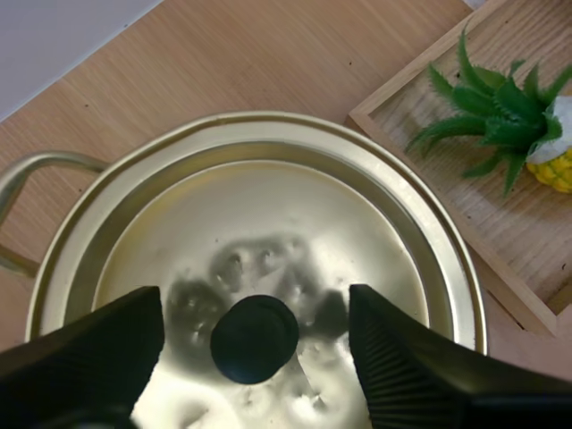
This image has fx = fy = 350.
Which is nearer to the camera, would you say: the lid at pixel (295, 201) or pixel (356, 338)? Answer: Pixel (356, 338)
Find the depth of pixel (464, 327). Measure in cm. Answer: Roughly 12.9cm
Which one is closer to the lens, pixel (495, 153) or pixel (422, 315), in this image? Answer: Pixel (422, 315)
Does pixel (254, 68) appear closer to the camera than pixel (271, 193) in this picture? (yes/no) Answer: No
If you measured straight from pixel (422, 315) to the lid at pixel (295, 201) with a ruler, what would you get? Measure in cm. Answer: Roughly 6.6cm
